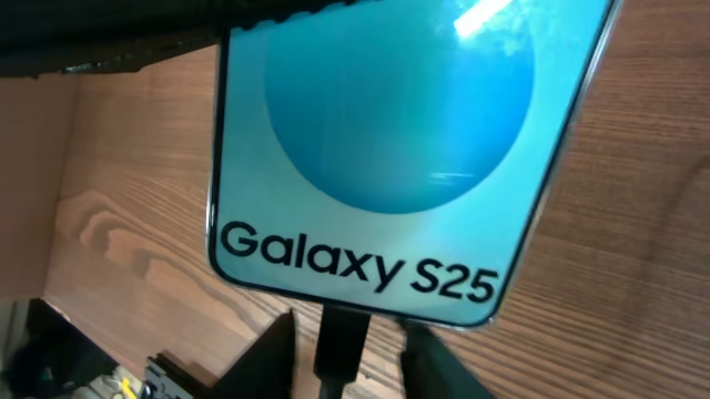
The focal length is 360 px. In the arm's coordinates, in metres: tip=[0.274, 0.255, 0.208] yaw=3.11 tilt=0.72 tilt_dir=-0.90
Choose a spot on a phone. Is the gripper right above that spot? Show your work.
Phone: pixel (397, 101)
Going straight down, the gripper lands at: (350, 330)
Gap right in the image ≈ 0.022 m
Gap up in the image ≈ 0.051 m
Image right, in the arm's axes = (cos(yaw), sin(yaw)) = (cos(3.11), sin(3.11)) = (-1.000, 0.032)
Image up, in the arm's axes = (-sin(yaw), cos(yaw)) = (-0.032, -1.000)
Move = gap right × image right + gap up × image up = 0.022 × (-1.000, 0.032) + 0.051 × (-0.032, -1.000) = (-0.024, -0.050) m
Target = tip + move = (0.274, 0.255) + (-0.024, -0.050) = (0.250, 0.205) m
Distance to move = √((-0.024)² + (-0.050)²) = 0.055 m
Lined up (within 0.02 m)? 0.055 ≥ 0.02, so no
